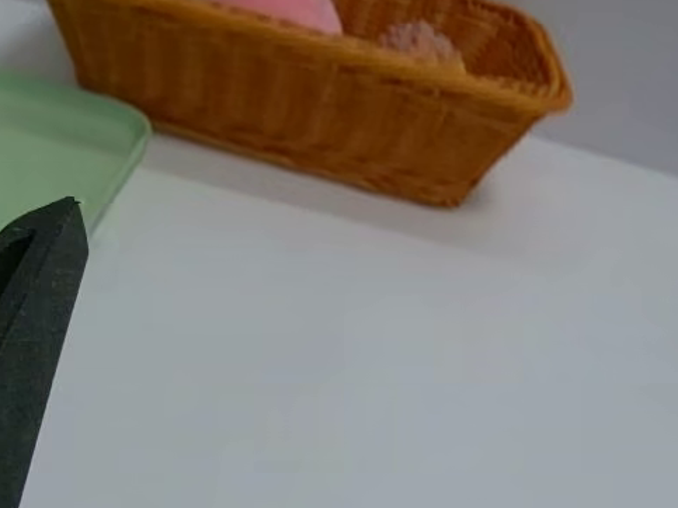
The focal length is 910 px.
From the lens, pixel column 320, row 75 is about 46.4 cm away.
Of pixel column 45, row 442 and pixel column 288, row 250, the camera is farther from pixel column 288, row 250.
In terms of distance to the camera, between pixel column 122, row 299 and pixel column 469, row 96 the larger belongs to pixel column 469, row 96.
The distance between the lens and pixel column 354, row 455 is 32.2 cm.
